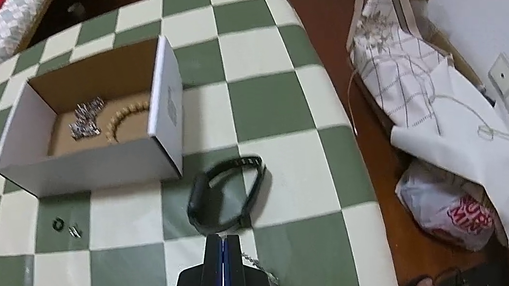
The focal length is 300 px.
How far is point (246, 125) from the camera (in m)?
0.29
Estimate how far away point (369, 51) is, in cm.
60.2
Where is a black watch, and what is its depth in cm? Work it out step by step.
Pixel: (198, 195)
Opposite edges: (193, 183), (254, 203)
Size in the image = √((254 − 193)² + (203 − 183)²) = 64 px
Physical size ≈ 5.1 cm
Depth = focal length × physical size / size in the image = 300 × 5.1 / 64 = 23.9 cm
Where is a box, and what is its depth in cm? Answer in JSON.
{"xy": [136, 77], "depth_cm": 31.1}
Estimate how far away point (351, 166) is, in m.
0.25
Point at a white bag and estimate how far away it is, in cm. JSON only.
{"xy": [434, 195], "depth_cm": 52.4}
